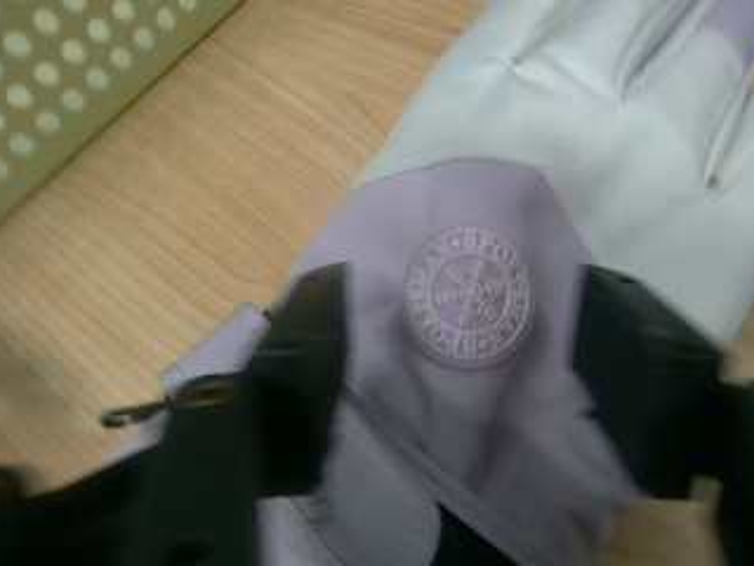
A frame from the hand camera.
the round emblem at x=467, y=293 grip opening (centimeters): 3
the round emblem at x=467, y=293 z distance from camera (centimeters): 11
